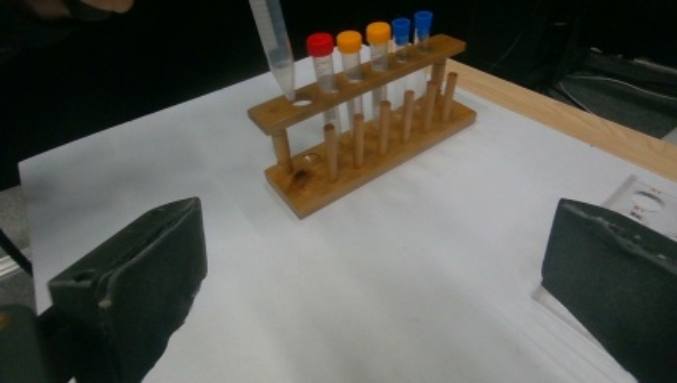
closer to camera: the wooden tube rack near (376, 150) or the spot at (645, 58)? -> the wooden tube rack near (376, 150)
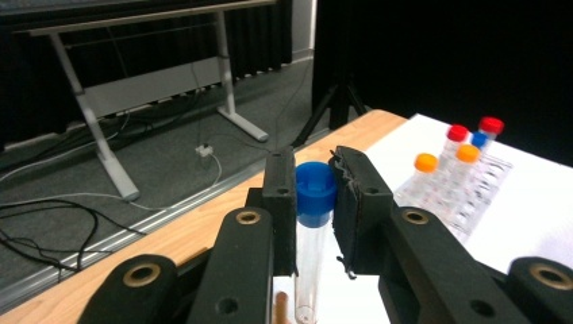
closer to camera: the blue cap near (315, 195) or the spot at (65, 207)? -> the blue cap near (315, 195)
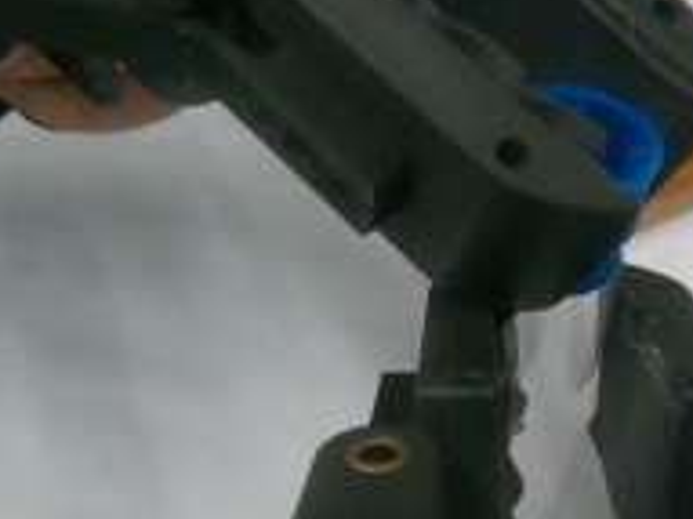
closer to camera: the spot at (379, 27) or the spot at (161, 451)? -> the spot at (379, 27)
